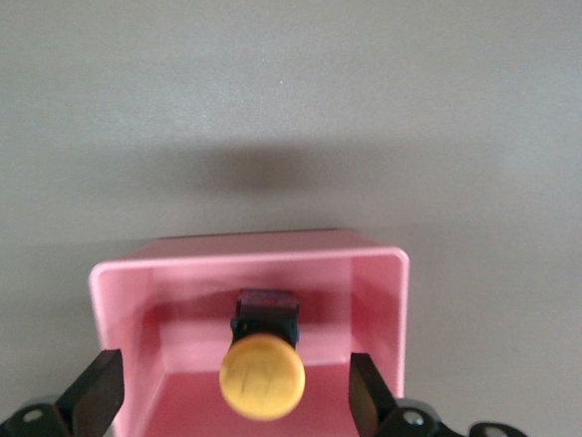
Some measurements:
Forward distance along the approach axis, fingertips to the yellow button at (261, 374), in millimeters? Looks like 6 millimeters.
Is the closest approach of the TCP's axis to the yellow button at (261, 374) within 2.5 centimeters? yes
